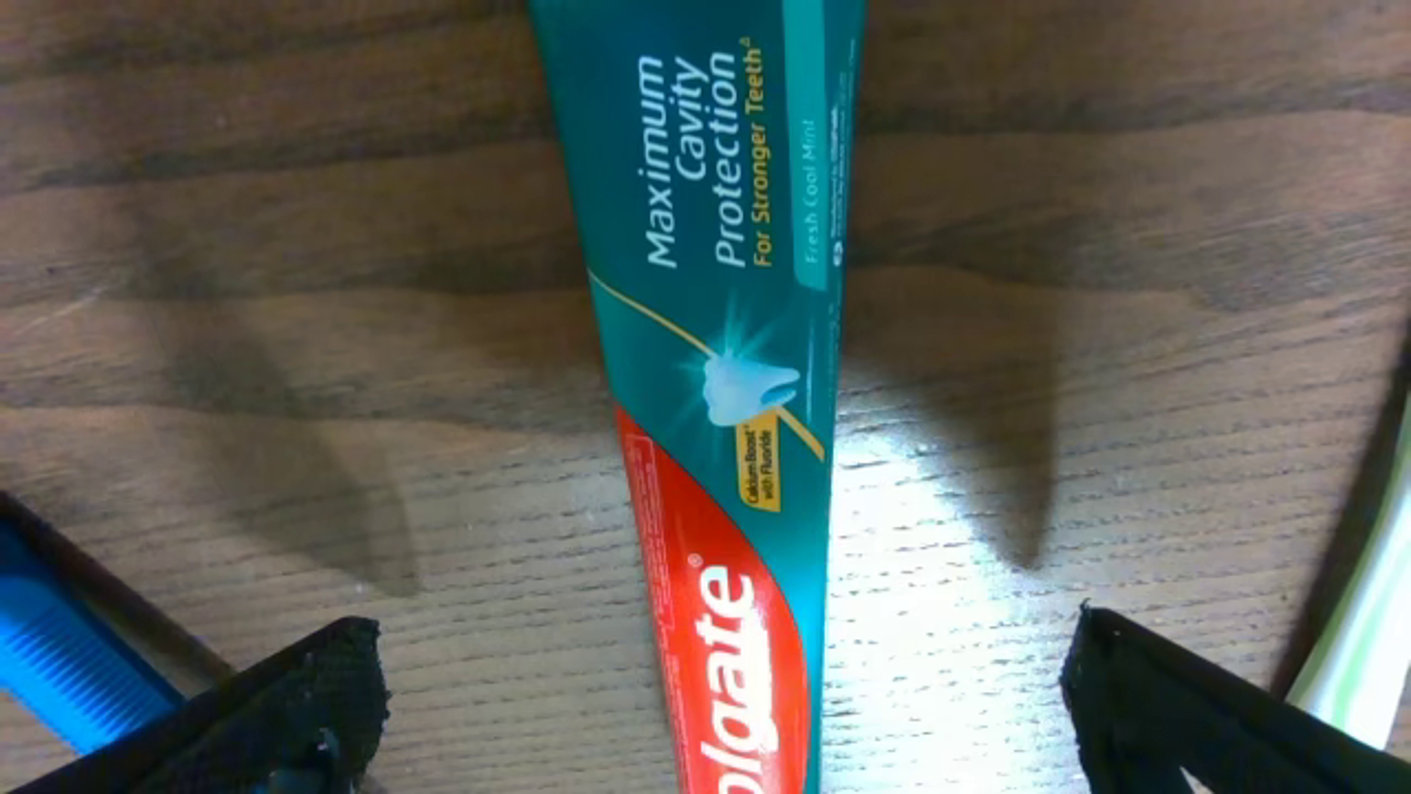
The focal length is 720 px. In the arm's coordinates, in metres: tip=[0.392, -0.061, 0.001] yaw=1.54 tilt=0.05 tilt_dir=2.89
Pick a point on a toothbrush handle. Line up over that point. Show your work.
Toothbrush handle: at (76, 673)
Going straight down, the gripper lands at: (704, 652)
Offset right in the picture ≈ -0.086 m
Offset up in the picture ≈ -0.005 m
Picture right, in the arm's axes = (cos(yaw), sin(yaw)) = (cos(1.54), sin(1.54)) = (0.031, 1.000)
Picture up, in the arm's axes = (-sin(yaw), cos(yaw)) = (-1.000, 0.031)
Move = offset right × picture right + offset up × picture up = -0.086 × (0.031, 1.000) + (-0.005) × (-1.000, 0.031) = (0.002, -0.086) m
Target = tip + move = (0.392, -0.061) + (0.002, -0.086) = (0.394, -0.147) m
Length of the move = √(0.002² + (-0.086)²) = 0.086 m
Lined up to begin with (within 0.02 m)? 0.086 ≥ 0.02, so no
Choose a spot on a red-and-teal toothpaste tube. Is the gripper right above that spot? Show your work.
Red-and-teal toothpaste tube: at (702, 87)
Going straight down, the gripper lands at: (704, 652)
Offset right in the picture ≈ 0.000 m
Offset up in the picture ≈ 0.069 m
Picture right, in the arm's axes = (cos(yaw), sin(yaw)) = (cos(1.54), sin(1.54)) = (0.031, 1.000)
Picture up, in the arm's axes = (-sin(yaw), cos(yaw)) = (-1.000, 0.031)
Move = offset right × picture right + offset up × picture up = 0.000 × (0.031, 1.000) + 0.069 × (-1.000, 0.031) = (-0.069, 0.002) m
Target = tip + move = (0.392, -0.061) + (-0.069, 0.002) = (0.323, -0.059) m
Length of the move = √((-0.069)² + 0.002²) = 0.069 m
Lined up (within 0.02 m)? 0.069 ≥ 0.02, so no
